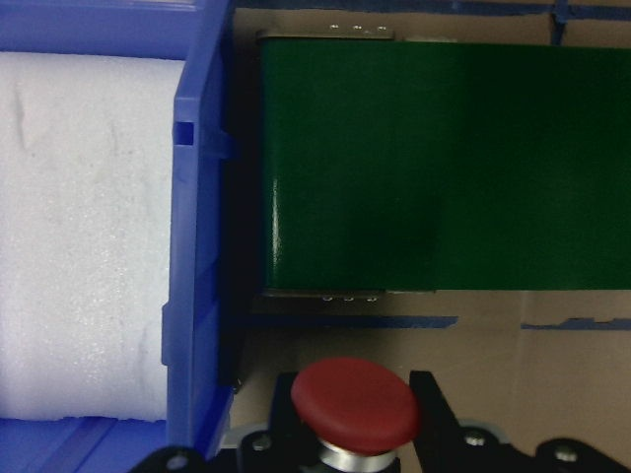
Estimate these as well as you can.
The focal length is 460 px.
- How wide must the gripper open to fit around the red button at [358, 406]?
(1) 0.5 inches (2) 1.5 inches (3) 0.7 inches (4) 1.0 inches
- 2
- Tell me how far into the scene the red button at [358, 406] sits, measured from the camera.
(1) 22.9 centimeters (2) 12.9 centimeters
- 2
